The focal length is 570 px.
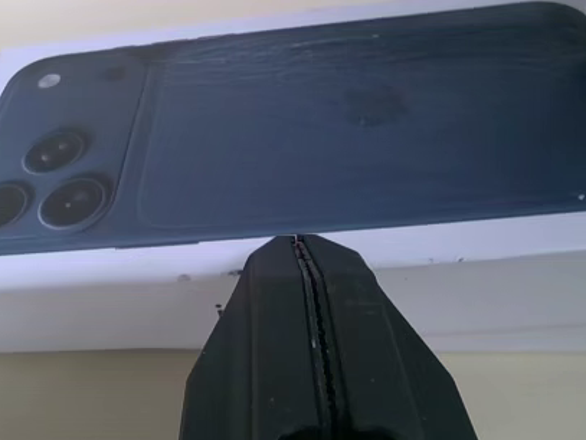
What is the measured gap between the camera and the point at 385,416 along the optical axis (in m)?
0.060

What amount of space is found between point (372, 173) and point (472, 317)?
0.109 ft

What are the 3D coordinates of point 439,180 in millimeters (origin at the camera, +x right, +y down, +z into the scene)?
(28, -8, 111)

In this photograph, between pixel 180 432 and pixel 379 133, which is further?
pixel 379 133

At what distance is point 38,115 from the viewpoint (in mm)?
138

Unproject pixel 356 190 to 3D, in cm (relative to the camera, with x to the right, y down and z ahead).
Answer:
(1.2, -0.6, 11.1)

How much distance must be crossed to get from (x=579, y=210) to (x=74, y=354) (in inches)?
4.09

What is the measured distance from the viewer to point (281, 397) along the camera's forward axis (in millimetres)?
61

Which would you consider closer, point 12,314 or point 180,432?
point 180,432

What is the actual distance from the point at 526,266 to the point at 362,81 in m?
0.059

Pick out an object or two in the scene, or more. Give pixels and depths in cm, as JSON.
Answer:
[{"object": "white box", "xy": [560, 340], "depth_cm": 11.7}]

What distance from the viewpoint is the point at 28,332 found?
0.375 ft

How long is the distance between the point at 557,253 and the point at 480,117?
0.124 ft

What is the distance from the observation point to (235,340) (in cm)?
7.0

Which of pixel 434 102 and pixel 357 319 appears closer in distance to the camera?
pixel 357 319

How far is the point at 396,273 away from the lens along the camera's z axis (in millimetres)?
99

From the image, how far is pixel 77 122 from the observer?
0.439 feet

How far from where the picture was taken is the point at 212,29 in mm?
154
